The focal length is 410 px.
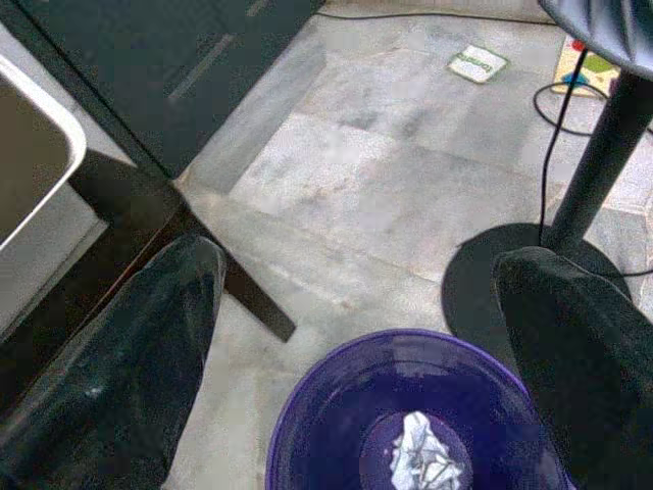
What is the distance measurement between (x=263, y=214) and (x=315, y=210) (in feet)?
0.390

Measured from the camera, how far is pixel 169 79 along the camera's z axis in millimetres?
915

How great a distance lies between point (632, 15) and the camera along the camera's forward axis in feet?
0.639

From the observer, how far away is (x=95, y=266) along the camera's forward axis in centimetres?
40.5

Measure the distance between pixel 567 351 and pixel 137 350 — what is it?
0.072m

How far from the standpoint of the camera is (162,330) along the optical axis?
6.8 centimetres

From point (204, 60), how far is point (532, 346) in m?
1.040

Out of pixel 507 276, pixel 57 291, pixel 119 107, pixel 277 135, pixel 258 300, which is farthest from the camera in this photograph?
pixel 277 135

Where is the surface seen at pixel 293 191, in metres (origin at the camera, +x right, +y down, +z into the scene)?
(-0.072, -0.111, 0.937)

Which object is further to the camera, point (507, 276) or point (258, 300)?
point (258, 300)

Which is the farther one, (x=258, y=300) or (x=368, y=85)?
(x=368, y=85)

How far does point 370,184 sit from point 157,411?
854mm

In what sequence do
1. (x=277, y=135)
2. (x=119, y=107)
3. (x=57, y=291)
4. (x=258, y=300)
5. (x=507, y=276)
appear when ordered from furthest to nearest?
(x=277, y=135)
(x=119, y=107)
(x=258, y=300)
(x=57, y=291)
(x=507, y=276)

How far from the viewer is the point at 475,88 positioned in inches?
37.76

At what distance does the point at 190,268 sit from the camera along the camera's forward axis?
0.264ft

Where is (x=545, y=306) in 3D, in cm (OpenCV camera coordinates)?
(4.2, 1.3, 8.0)

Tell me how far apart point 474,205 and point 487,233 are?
7.7cm

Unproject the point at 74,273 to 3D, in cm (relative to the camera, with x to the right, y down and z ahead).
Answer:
(-24.4, 3.1, 40.5)

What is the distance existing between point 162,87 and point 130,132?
122mm

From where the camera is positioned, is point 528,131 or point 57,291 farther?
point 528,131

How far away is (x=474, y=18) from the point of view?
3.491ft

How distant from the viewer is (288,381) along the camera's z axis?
0.744m

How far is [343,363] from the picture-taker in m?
0.462
